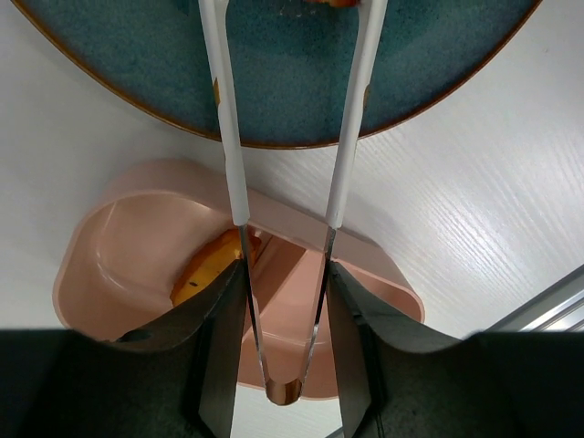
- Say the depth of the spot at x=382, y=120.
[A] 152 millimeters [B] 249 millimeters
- A
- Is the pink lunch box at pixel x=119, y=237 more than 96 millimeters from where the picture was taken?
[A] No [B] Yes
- B
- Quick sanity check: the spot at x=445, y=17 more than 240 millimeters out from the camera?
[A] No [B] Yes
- A
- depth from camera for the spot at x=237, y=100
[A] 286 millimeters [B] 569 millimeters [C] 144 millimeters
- C
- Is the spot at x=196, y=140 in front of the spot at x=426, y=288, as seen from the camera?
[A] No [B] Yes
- B
